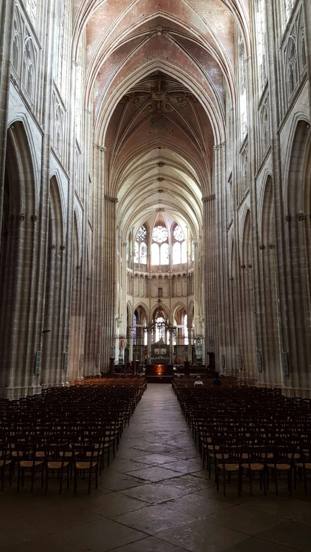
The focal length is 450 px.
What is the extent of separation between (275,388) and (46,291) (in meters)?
11.5

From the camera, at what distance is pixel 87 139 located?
99.0 ft

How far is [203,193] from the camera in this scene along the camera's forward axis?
45.7 meters

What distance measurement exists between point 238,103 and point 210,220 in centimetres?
1597

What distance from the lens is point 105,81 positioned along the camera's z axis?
34.6 meters

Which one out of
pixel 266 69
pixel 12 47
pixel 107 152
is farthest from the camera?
pixel 107 152

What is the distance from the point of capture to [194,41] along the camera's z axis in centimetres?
3256

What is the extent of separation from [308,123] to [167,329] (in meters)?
37.7

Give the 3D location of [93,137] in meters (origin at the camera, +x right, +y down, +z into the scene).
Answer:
(-4.74, -10.63, 34.28)

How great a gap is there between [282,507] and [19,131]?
14528 millimetres

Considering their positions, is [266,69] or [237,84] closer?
[266,69]

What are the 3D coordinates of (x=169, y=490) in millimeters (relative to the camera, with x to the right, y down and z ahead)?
(201, 3168, 6535)

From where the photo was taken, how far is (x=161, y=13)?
31.5 meters

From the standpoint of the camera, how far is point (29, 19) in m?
16.5

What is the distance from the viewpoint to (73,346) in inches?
1045

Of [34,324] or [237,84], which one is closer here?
[34,324]

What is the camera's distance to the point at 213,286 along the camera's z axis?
42.1 metres

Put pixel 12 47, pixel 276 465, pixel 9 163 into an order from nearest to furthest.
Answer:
1. pixel 276 465
2. pixel 12 47
3. pixel 9 163

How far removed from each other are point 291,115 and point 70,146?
11873mm

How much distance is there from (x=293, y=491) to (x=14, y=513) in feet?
12.7

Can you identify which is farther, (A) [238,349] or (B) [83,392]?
(A) [238,349]

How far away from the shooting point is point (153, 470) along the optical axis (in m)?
7.73

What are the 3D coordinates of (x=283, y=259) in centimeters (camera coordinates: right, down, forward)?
(491, -61, 1701)
